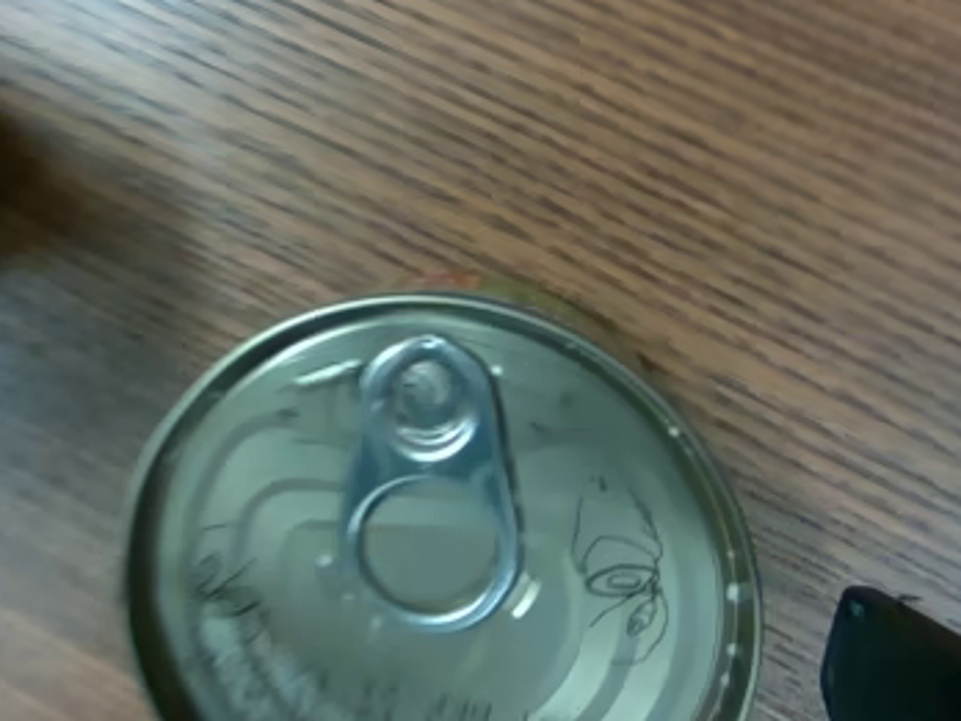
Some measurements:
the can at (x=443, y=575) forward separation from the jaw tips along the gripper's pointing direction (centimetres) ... 1
